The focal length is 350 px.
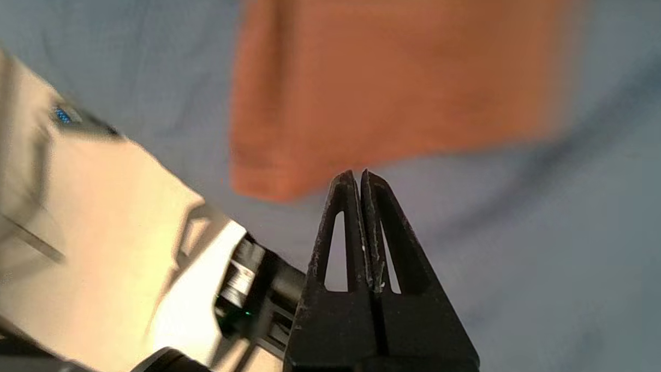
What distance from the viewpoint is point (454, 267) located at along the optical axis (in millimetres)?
228

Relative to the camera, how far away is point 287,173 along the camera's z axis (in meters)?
0.240

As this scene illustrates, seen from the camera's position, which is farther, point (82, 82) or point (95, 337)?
point (95, 337)

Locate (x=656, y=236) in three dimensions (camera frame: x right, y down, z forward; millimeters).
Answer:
(177, 27, 189)

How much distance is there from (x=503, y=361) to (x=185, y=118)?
26.6 centimetres

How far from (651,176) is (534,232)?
6.5cm

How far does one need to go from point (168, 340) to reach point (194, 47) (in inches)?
32.83

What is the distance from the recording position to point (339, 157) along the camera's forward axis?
0.753ft

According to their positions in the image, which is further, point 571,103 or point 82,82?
point 82,82

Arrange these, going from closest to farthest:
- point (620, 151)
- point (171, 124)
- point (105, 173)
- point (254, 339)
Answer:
point (620, 151)
point (171, 124)
point (254, 339)
point (105, 173)

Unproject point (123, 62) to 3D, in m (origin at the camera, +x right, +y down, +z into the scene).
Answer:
(-0.157, -0.094, 0.263)

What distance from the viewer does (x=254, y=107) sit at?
0.231m

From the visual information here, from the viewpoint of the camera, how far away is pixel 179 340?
84.2 cm

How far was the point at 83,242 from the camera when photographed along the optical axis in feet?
4.349

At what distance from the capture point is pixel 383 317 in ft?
0.248

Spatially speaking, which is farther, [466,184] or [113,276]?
[113,276]

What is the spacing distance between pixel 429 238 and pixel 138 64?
243 millimetres

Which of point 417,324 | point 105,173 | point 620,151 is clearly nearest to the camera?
point 417,324

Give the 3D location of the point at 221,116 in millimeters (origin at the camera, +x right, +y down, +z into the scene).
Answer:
(-75, -48, 241)

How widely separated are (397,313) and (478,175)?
0.532 ft

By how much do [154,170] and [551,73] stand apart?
1.193 m

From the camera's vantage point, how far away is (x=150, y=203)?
3.893ft

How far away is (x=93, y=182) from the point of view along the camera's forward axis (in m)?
1.252
